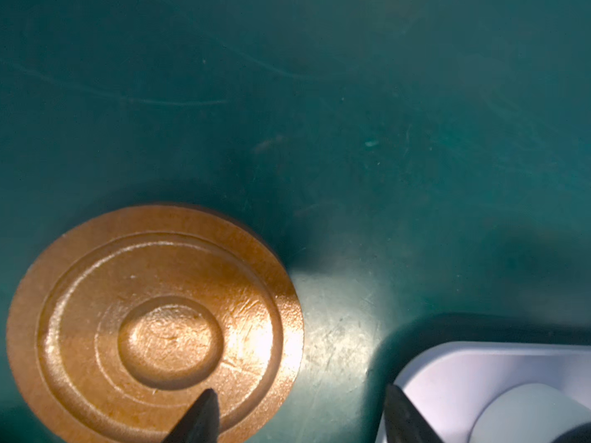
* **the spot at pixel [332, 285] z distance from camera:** 13cm.
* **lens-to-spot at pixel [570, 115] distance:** 13cm.
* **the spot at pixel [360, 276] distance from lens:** 13cm.
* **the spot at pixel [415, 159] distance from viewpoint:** 12cm.
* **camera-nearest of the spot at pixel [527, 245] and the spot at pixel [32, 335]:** The spot at pixel [32, 335].
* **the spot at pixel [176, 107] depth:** 11cm.
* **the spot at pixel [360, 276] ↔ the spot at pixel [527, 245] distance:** 9cm.
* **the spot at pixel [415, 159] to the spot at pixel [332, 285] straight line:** 6cm.
